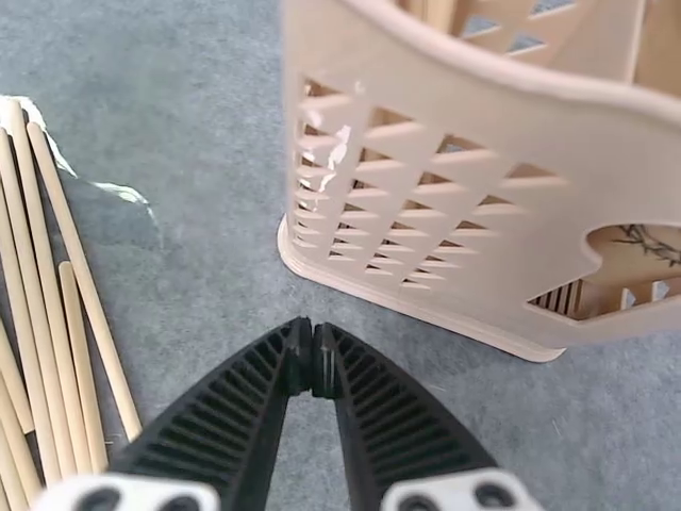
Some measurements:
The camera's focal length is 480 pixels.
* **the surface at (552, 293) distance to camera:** 165 mm
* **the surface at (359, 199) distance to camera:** 137 mm
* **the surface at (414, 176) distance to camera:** 116 mm
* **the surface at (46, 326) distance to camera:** 198 mm
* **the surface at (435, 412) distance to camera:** 94 mm
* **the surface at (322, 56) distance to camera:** 90 mm
